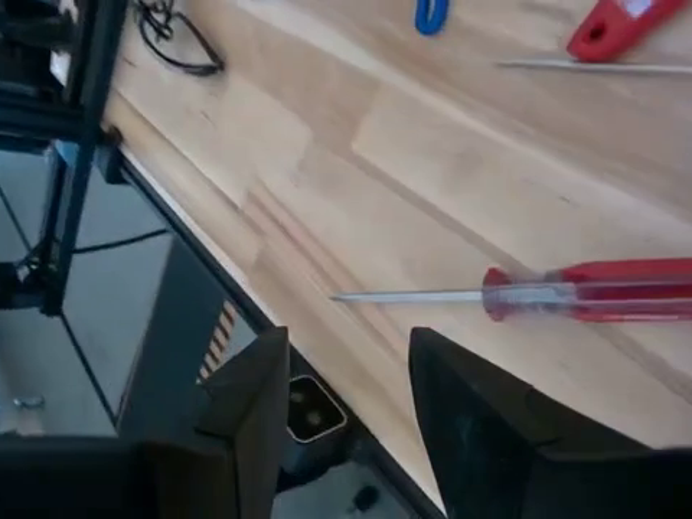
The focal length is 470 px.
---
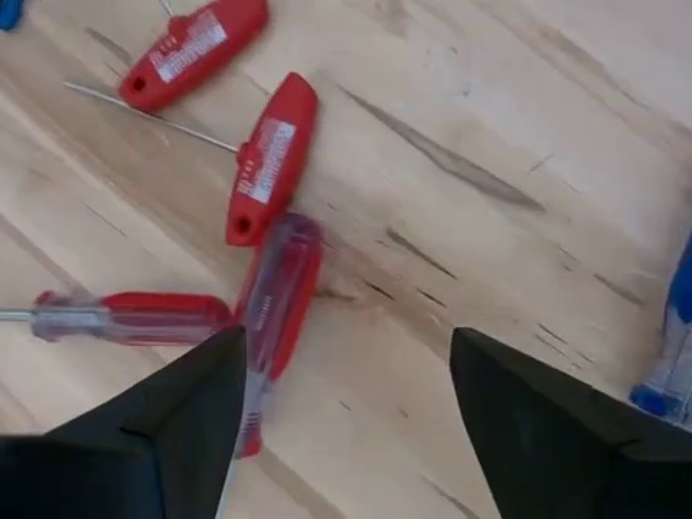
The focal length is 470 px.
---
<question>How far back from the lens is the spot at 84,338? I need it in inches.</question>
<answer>8.8in.</answer>
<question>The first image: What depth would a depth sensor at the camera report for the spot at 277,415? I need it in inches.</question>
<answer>3.3in.</answer>
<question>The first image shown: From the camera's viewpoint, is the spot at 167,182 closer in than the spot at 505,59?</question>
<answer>No.</answer>
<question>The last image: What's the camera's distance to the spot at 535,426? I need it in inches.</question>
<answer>3.0in.</answer>
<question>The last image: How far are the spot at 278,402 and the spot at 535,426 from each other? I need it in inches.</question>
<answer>6.3in.</answer>
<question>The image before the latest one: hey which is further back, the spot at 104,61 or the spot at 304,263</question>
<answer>The spot at 104,61.</answer>
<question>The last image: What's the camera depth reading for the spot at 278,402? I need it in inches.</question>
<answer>8.6in.</answer>
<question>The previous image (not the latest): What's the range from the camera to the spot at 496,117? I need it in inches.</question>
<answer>9.3in.</answer>
